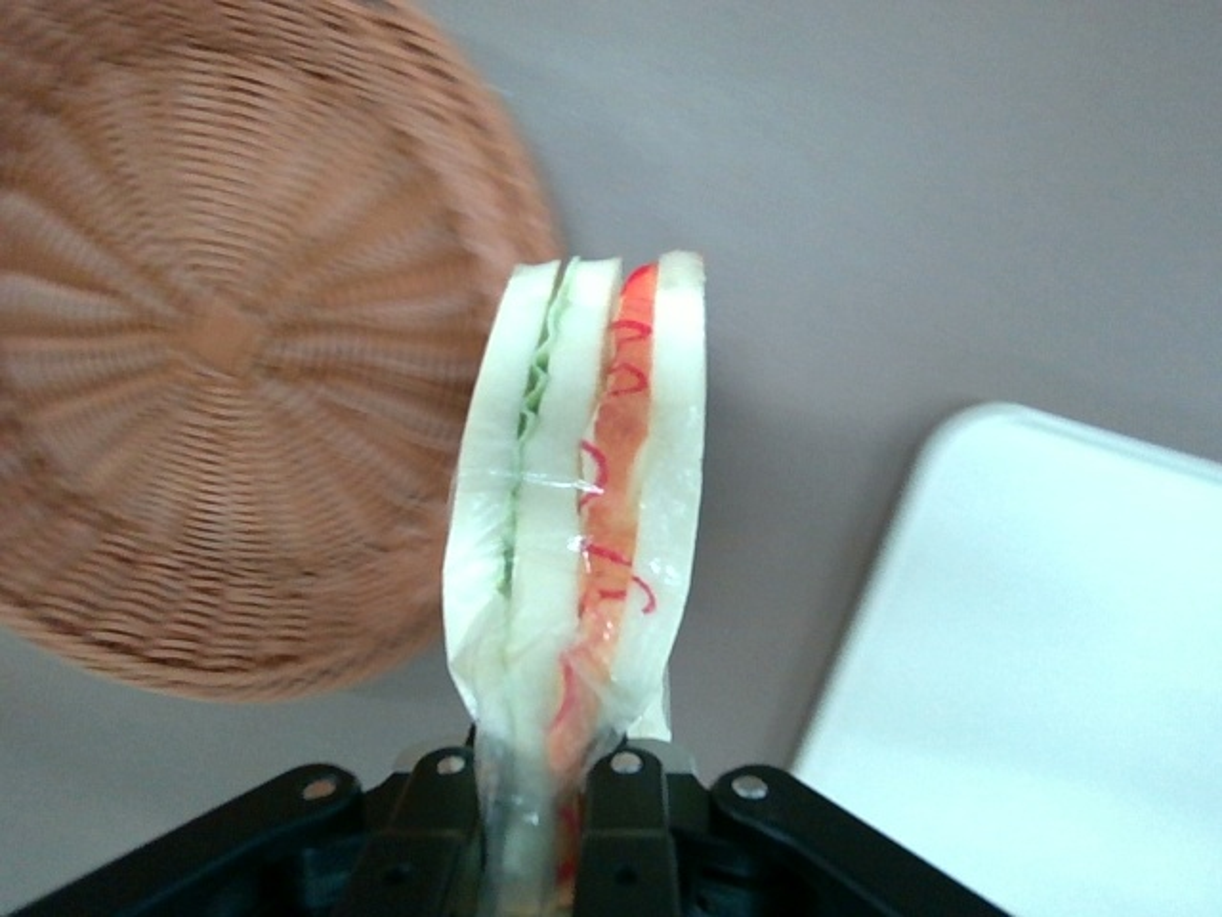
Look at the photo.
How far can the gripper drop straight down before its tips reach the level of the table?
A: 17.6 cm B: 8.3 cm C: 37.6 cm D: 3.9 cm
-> A
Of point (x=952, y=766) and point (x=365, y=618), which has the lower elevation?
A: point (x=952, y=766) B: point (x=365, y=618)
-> A
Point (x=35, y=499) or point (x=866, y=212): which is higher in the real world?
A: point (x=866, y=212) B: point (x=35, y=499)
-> B
